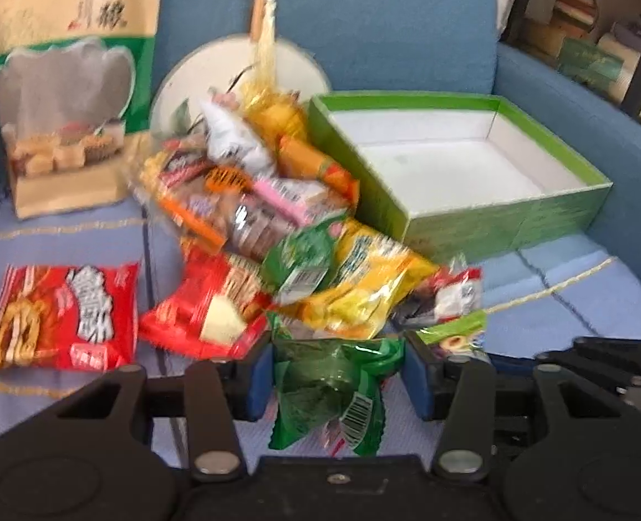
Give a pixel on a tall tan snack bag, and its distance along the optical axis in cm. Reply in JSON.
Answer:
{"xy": [72, 47], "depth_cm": 26.4}

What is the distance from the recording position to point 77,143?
298mm

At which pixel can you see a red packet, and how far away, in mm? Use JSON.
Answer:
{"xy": [61, 319], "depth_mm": 218}

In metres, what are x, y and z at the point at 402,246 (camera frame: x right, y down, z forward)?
(0.060, -0.010, 0.300)

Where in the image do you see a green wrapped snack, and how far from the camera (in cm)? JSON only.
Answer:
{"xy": [327, 391], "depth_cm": 13.7}

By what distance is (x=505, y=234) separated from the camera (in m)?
0.34

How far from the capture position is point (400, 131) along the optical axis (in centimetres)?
48.2

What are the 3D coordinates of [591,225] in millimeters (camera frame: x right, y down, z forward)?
(313, -38, 405)

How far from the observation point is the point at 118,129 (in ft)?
1.06

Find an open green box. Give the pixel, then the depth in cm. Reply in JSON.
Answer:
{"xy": [461, 164], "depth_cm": 47.9}

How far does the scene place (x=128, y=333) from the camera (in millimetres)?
231

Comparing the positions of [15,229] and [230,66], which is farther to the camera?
[230,66]

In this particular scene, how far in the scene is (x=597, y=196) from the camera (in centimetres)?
36.6

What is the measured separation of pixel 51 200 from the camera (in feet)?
1.02

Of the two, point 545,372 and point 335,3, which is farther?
point 335,3

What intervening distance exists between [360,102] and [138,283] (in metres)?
0.30

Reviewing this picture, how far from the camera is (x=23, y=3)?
0.23 metres

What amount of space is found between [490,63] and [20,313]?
0.59 metres

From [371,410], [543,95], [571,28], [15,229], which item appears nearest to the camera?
[371,410]

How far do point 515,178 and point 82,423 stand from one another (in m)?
0.52

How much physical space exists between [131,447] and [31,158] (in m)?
0.33
